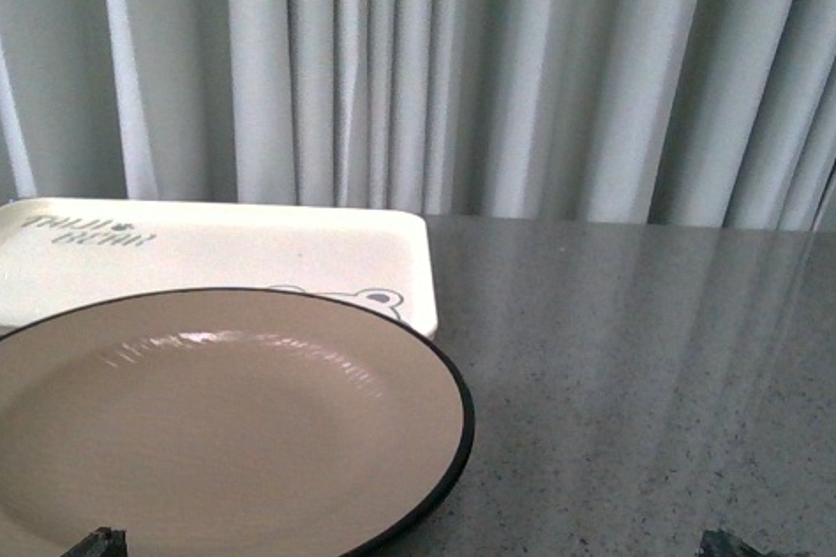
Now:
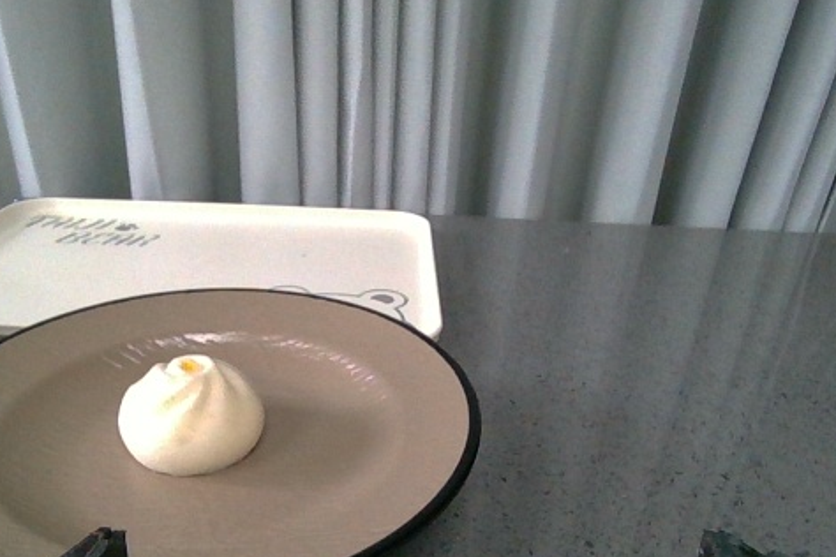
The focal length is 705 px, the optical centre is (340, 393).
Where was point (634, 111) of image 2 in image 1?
[629, 111]
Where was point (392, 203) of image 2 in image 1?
[388, 202]
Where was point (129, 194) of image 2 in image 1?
[125, 194]
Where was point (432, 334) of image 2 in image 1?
[428, 332]
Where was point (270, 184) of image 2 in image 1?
[267, 183]
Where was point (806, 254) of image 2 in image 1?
[801, 253]
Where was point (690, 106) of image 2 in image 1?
[685, 105]
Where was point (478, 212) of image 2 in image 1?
[474, 211]
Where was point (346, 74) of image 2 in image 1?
[342, 74]
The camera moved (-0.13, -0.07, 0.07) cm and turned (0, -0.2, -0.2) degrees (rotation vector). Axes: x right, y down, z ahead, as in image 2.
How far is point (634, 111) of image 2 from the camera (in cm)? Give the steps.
Same point in image 1: (629, 111)
Lens distortion: small
Without the rotation = (629, 111) rotated by (0, 0.2, 0.2) degrees = (633, 112)
Parallax in x = 633 - 634 = -1 px, too small to triangulate
Depth by eye ≈ 63.8 cm
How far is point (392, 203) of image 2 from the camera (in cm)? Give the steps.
Same point in image 1: (388, 202)
Lens distortion: small
Without the rotation = (388, 202) rotated by (0, 0.2, 0.2) degrees = (391, 202)
Parallax in x = 391 - 392 = -1 px, too small to triangulate
Depth by eye ≈ 70.1 cm
